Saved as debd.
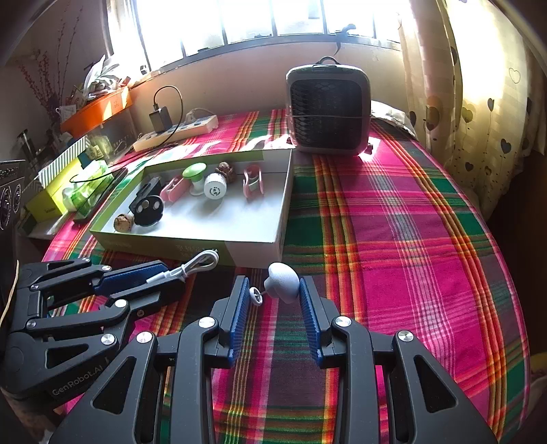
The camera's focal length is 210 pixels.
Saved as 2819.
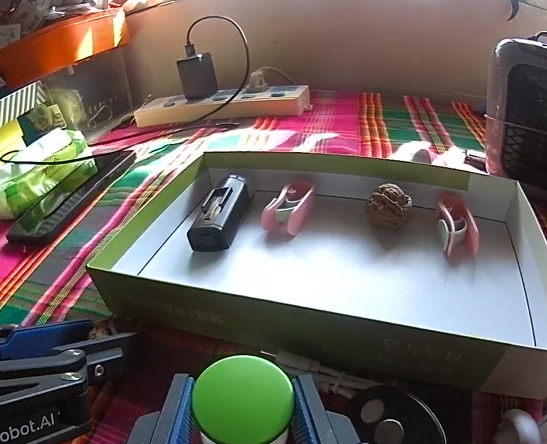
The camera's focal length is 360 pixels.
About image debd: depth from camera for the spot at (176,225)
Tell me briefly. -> Close to 22.5 cm.
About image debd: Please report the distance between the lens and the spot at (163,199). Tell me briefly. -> The spot at (163,199) sits about 25.6 cm away.
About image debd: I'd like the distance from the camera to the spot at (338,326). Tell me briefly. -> Roughly 7.4 cm.
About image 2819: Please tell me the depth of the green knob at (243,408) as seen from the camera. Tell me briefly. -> Its depth is about 9.8 cm.
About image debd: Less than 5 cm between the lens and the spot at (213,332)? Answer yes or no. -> No
